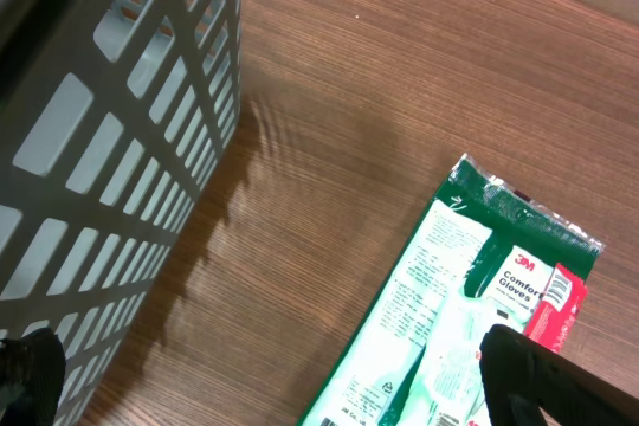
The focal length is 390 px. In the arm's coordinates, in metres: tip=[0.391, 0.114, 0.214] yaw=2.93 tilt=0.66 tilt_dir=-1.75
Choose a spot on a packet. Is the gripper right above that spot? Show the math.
Packet: pixel (484, 226)
Where the gripper would land: (286, 310)
Offset right in the picture: about 0.166 m
Offset up in the picture: about 0.069 m
Picture right, in the arm's axes = (cos(yaw), sin(yaw)) = (cos(2.93), sin(2.93)) = (-0.978, 0.210)
Picture up, in the arm's axes = (-sin(yaw), cos(yaw)) = (-0.210, -0.978)
Move = offset right * picture right + offset up * picture up = 0.166 * (-0.978, 0.210) + 0.069 * (-0.210, -0.978) = (-0.177, -0.033) m
New position = tip + move = (0.391, 0.114) + (-0.177, -0.033) = (0.214, 0.081) m
Length of the move = sqrt((-0.177)^2 + (-0.033)^2) = 0.180 m
Lined up (within 0.02 m)? 0.180 >= 0.02, so no
